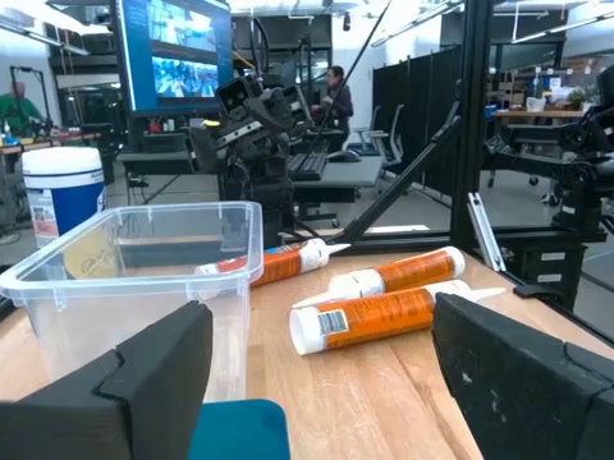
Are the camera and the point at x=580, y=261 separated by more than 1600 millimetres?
no
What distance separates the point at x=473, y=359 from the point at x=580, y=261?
863 millimetres
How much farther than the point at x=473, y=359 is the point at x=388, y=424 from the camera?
259 millimetres
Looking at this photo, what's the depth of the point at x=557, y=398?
66 millimetres
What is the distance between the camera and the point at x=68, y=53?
4907 millimetres
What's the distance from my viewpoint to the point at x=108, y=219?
471 millimetres
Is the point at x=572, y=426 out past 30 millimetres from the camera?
yes
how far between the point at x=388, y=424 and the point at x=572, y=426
314 millimetres
